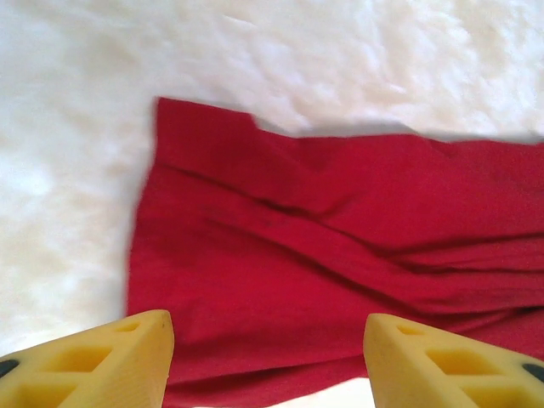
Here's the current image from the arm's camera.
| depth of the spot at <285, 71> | 235 mm |
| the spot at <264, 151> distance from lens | 218 mm |
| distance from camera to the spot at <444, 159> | 256 mm |
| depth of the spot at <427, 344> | 72 mm |
